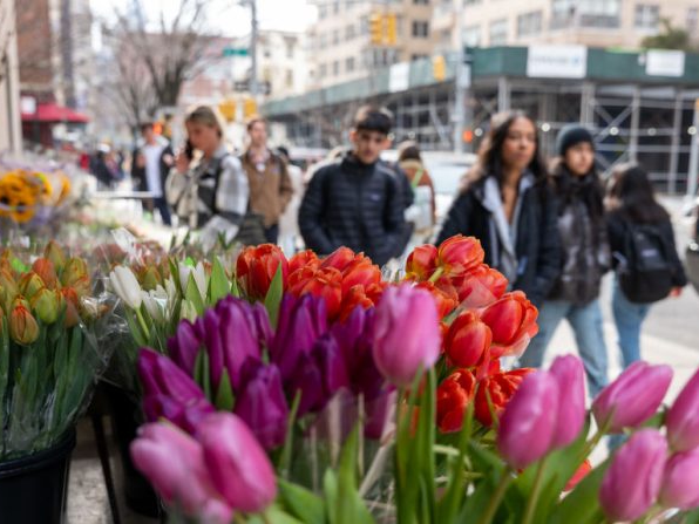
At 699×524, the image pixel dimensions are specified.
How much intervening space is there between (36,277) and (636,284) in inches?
161

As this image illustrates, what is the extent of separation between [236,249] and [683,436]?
4.90 ft

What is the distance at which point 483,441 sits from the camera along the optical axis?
3.32ft

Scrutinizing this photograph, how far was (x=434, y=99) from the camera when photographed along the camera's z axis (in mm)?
38282

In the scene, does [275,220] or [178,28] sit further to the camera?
[178,28]

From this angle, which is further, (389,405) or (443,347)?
(443,347)

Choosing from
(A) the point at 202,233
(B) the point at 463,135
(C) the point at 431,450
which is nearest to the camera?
(C) the point at 431,450

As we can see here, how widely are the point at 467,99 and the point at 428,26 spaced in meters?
28.7

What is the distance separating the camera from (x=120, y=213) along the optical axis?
157 inches

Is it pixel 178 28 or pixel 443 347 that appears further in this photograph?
pixel 178 28

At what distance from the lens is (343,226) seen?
509 cm

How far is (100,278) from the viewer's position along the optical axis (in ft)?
5.17

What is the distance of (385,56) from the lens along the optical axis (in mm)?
58482

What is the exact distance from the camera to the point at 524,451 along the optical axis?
684 millimetres

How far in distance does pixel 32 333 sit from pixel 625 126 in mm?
36569

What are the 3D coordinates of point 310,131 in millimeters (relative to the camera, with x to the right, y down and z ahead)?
(-2638, -8748, 55241)

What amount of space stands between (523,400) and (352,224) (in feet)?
14.5

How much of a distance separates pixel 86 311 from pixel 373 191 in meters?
3.88

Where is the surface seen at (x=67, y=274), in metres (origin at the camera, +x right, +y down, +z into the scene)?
(-0.52, 0.02, 1.52)

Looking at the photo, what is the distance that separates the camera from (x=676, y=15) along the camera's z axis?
45608 mm

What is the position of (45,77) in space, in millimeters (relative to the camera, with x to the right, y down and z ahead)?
(-11978, -7248, 32439)

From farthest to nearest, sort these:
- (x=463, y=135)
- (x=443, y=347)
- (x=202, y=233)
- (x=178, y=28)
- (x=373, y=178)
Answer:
1. (x=463, y=135)
2. (x=178, y=28)
3. (x=373, y=178)
4. (x=202, y=233)
5. (x=443, y=347)

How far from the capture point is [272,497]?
0.65m
